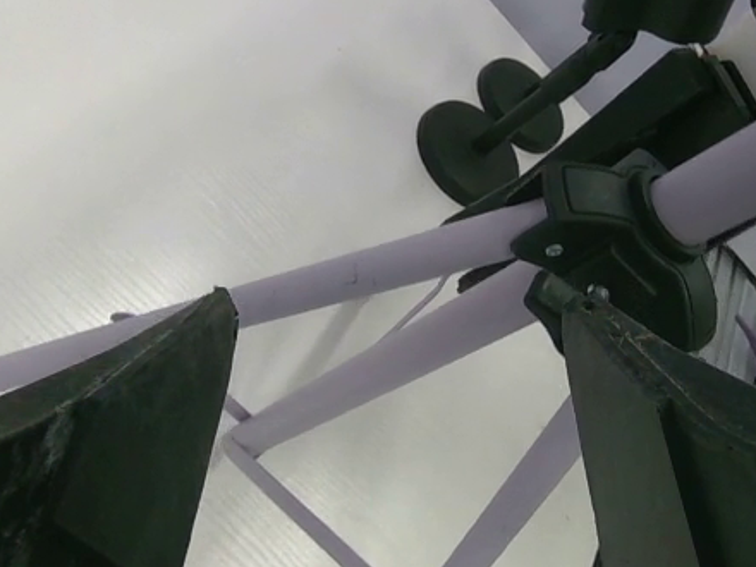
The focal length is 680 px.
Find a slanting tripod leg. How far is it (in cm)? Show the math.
Pixel: (552, 456)
Edges: (489, 506), (522, 530)
Apparent span = sqrt((522 - 489)^2 + (530 - 506)^2) = 41 px
Actual span ≈ 1.3 cm
Depth = focal length * actual span / apparent span = 680 * 1.3 / 41 = 21.6 cm
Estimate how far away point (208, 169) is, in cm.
44.8
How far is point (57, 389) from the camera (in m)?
0.09
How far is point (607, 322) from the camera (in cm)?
12.2
